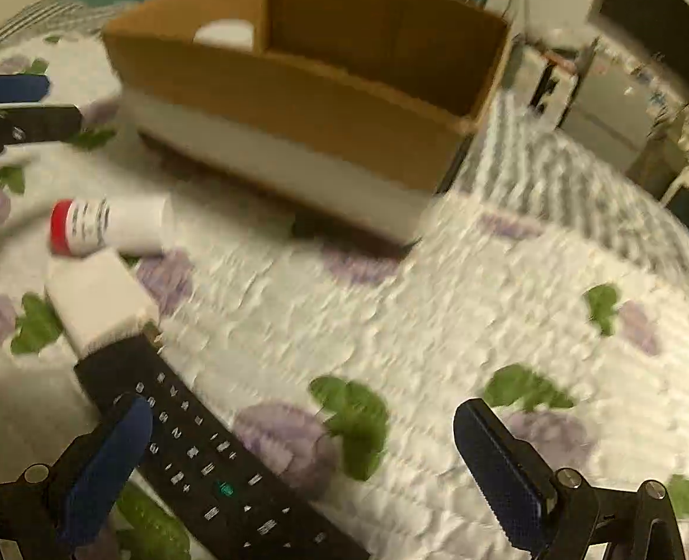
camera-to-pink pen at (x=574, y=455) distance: not found
white rectangular box position in the image: (x=99, y=301)
farther from camera (the surface at (x=239, y=324) vs the surface at (x=585, y=270)): the surface at (x=585, y=270)
